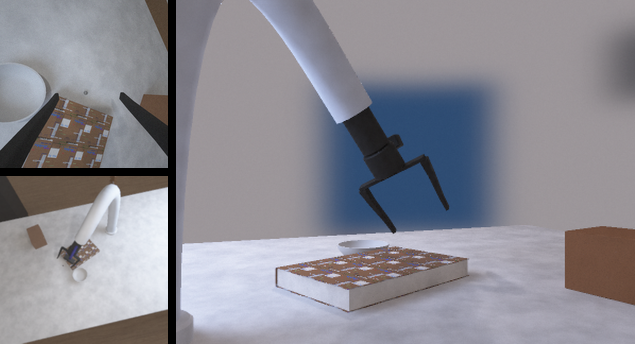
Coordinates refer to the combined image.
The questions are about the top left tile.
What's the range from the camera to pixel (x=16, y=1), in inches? 6.4 inches
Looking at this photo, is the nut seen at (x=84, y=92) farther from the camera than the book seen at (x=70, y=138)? yes
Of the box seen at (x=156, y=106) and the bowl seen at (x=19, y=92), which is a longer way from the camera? the box
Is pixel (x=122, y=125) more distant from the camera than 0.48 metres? no
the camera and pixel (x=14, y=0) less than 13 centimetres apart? no
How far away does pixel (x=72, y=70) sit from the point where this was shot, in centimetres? 20.2 centimetres
